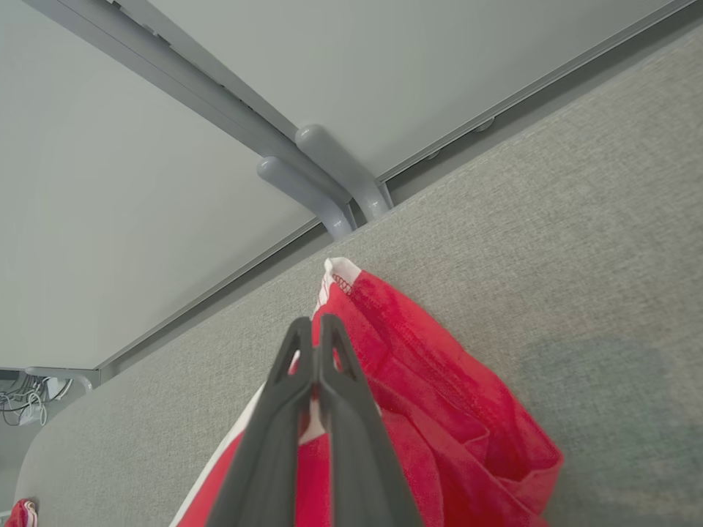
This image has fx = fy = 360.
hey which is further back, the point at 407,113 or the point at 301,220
point at 301,220
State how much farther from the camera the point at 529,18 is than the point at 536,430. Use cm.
27
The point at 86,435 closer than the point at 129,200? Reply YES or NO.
YES
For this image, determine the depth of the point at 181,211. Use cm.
54
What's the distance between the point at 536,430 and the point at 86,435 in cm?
43
